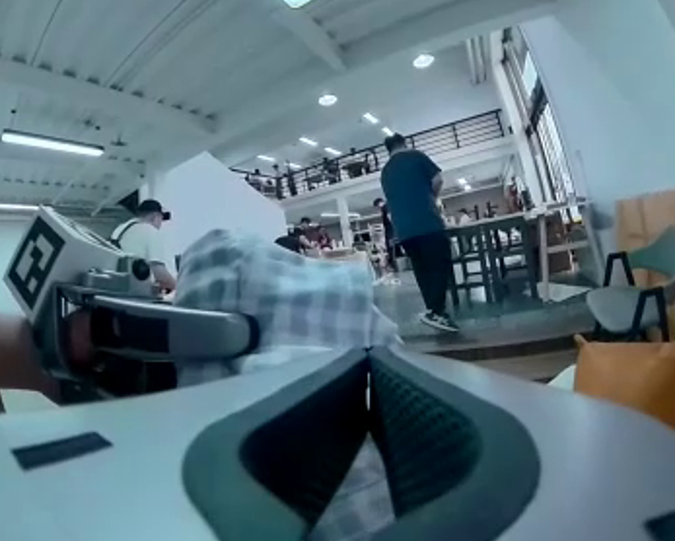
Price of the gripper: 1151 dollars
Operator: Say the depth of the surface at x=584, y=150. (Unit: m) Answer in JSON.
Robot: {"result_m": 1.97}
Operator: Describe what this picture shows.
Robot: A wide-angle view past a gripper's dark textured jaws shows a blurry plaid fabric and people in a large white room with tables, chairs and a railed upper level.
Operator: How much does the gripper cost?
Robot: The gripper costs 1151 dollars.
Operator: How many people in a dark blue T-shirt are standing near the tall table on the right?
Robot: There is one person in a dark blue T-shirt there.
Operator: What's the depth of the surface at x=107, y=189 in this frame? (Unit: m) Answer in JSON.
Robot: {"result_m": 4.40}
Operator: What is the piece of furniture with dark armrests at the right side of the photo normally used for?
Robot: Sitting on
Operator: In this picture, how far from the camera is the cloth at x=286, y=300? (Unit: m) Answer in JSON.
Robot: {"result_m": 0.19}
